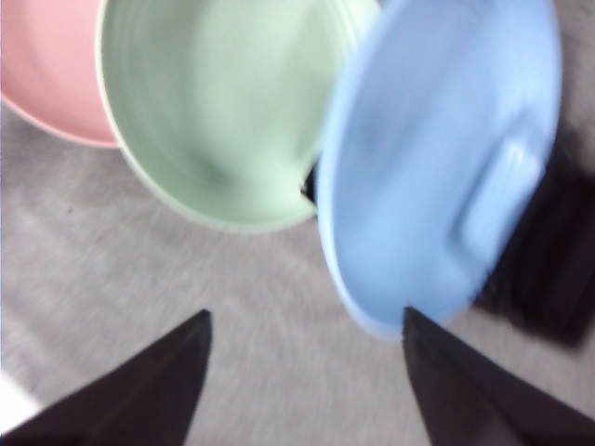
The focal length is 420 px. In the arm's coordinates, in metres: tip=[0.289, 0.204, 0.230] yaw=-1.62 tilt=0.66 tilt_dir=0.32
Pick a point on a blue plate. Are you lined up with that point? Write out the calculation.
Blue plate: pixel (437, 166)
Spot straight below the gripper: (355, 323)
Offset right in the picture ≈ 0.047 m
Offset up in the picture ≈ 0.094 m
Picture right, in the arm's axes = (cos(yaw), sin(yaw)) = (cos(-1.62), sin(-1.62)) = (-0.049, -0.999)
Picture up, in the arm's axes = (-sin(yaw), cos(yaw)) = (0.999, -0.049)
Move = offset right · picture right + offset up · picture up = 0.047 · (-0.049, -0.999) + 0.094 · (0.999, -0.049) = (0.092, -0.052) m
Target = tip + move = (0.289, 0.204) + (0.092, -0.052) = (0.381, 0.152) m
Distance to move = √(0.092² + (-0.052)²) = 0.106 m
Lined up (within 0.02 m)? 0.106 ≥ 0.02, so no
